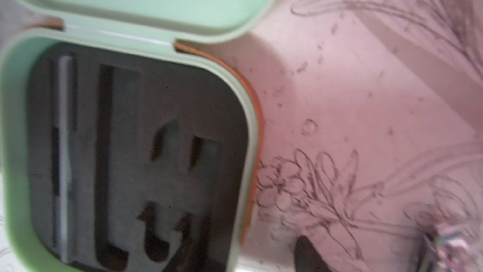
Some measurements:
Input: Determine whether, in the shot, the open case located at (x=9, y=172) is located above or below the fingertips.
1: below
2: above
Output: 2
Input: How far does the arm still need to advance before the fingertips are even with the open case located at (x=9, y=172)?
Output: 1.2 cm
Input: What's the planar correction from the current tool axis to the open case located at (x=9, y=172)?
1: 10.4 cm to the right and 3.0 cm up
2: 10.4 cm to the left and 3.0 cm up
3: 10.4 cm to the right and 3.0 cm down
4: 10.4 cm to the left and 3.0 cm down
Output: 2
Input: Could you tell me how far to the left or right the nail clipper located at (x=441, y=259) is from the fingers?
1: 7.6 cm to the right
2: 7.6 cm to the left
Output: 1
